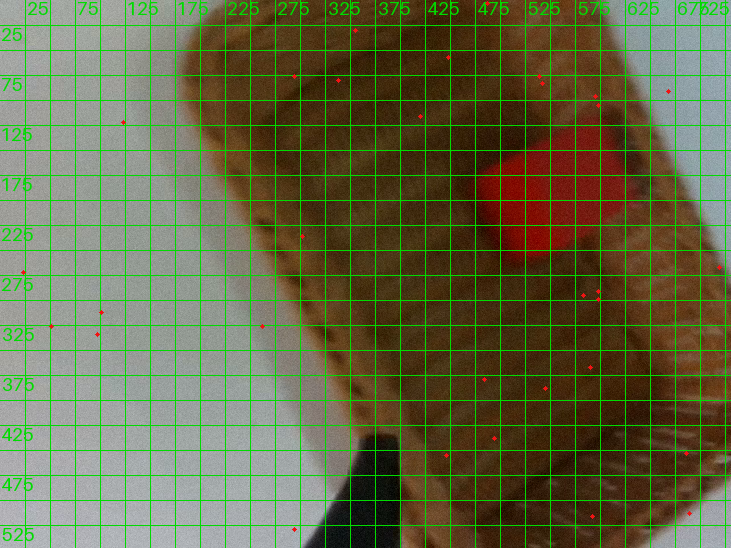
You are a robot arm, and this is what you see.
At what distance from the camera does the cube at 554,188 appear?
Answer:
32.0 cm.
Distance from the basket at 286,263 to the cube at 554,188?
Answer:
12.6 cm.
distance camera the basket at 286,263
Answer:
30.1 cm.
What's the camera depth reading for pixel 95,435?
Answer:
32.6 cm.
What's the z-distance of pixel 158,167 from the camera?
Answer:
34.2 cm.
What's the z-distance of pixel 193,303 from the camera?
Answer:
34.1 cm.
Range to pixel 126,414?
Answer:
33.0 cm.
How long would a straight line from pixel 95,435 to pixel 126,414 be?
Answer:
1.6 cm.
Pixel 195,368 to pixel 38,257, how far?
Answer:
8.8 cm.
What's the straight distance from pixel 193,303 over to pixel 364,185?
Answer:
10.3 cm.
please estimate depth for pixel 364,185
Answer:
35.5 cm.
